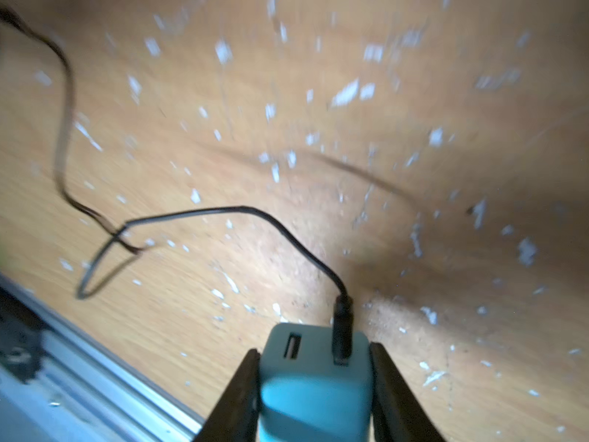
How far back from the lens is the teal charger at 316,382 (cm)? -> 7.3 cm
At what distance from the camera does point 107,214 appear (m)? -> 0.192 m
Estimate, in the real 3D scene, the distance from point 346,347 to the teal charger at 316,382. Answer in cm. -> 1.3 cm
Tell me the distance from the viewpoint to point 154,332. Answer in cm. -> 19.6 cm
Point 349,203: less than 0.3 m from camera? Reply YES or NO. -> YES
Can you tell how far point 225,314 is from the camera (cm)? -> 16.9 cm
